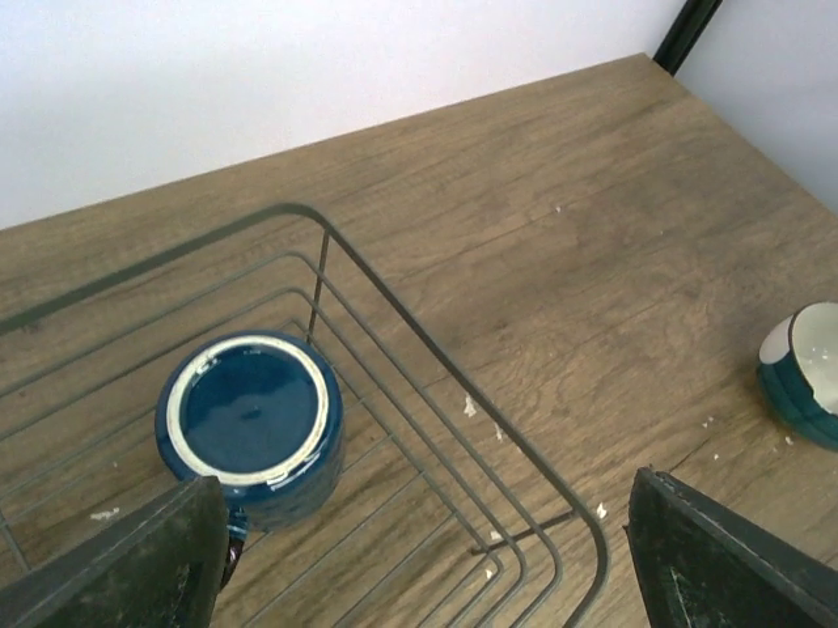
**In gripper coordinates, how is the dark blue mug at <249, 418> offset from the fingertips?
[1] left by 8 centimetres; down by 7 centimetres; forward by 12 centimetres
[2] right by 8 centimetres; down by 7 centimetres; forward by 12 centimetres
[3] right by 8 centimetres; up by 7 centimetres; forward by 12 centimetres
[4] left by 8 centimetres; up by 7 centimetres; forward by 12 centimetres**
[1]

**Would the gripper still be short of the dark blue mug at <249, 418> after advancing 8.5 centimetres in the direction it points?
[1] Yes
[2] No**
[1]

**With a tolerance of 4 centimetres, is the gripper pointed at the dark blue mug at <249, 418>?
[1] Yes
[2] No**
[2]

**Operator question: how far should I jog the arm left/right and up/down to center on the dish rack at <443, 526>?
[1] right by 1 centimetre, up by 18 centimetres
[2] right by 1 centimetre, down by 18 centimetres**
[2]

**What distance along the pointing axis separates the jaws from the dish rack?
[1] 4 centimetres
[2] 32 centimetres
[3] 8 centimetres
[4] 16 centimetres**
[4]

